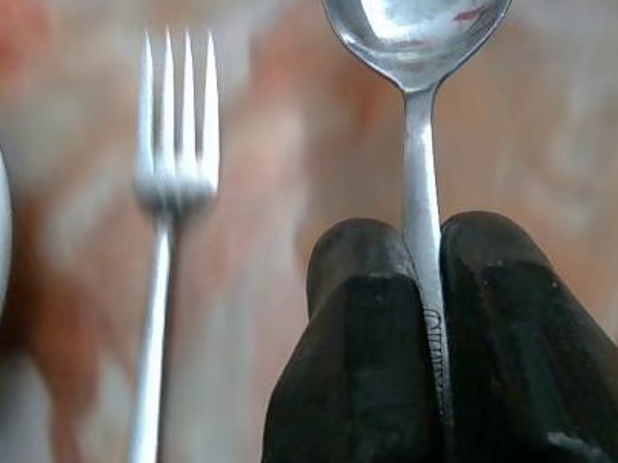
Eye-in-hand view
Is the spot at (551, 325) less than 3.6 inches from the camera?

Yes.

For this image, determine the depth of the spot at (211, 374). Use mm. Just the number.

138

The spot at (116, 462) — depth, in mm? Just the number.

126

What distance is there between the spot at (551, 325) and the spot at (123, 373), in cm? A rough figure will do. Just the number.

10

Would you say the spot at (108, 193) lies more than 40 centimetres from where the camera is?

No.

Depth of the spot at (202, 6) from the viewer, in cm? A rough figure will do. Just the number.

19

